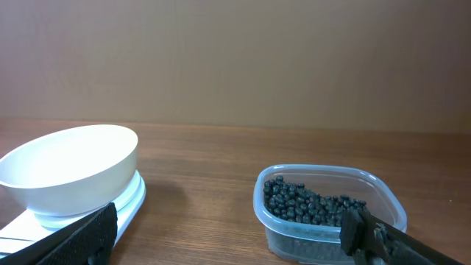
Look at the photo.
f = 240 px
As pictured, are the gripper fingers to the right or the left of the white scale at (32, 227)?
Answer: right
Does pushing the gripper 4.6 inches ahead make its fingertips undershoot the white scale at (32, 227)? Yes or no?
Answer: Yes
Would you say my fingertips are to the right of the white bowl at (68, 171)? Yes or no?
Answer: Yes
